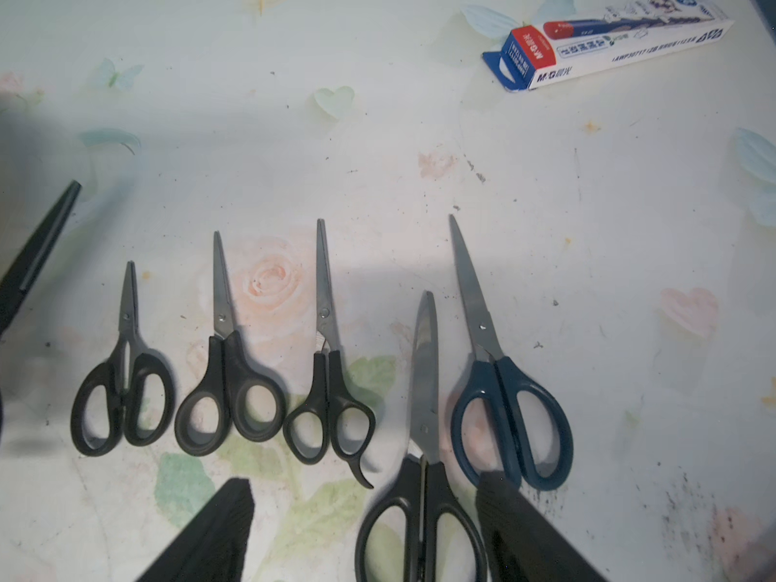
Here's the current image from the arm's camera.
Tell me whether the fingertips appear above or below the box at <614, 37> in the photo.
The fingertips appear below the box at <614, 37> in the photo.
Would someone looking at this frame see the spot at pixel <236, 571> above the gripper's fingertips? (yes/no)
No.
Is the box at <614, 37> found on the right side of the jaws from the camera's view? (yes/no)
Yes
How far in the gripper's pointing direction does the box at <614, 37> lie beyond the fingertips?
27.6 centimeters more.
